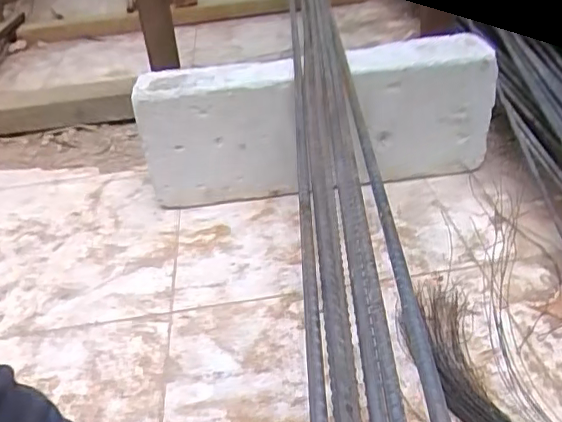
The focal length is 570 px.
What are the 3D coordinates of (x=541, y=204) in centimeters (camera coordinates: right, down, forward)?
(37.2, -0.9, 81.5)

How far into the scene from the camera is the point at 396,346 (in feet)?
2.064

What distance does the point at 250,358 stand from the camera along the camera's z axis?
25.63 inches

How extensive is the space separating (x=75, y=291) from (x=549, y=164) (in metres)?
0.697

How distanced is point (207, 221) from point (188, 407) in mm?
356

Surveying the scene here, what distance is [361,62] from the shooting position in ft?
2.629

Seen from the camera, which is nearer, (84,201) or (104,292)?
(104,292)

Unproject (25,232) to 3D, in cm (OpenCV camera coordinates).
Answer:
(-42.3, 3.6, 94.3)

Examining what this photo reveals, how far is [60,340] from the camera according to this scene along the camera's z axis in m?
0.714

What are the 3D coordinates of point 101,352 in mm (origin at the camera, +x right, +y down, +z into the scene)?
(-216, 170, 686)

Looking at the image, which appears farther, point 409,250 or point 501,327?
point 409,250

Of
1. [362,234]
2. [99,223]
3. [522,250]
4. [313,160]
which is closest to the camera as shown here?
[362,234]

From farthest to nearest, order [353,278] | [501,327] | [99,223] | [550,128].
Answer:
[99,223], [550,128], [501,327], [353,278]

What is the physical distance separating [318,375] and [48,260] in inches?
24.93

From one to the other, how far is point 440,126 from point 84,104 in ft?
2.473

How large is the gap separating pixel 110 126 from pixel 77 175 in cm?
23.1

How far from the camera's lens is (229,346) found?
0.671 m

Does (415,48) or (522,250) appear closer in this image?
(522,250)

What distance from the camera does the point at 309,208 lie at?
505 mm

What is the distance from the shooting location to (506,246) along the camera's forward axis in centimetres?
76.3

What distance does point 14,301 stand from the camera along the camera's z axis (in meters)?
0.785

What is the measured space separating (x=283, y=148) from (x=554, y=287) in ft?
1.394

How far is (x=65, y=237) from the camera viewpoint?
907mm
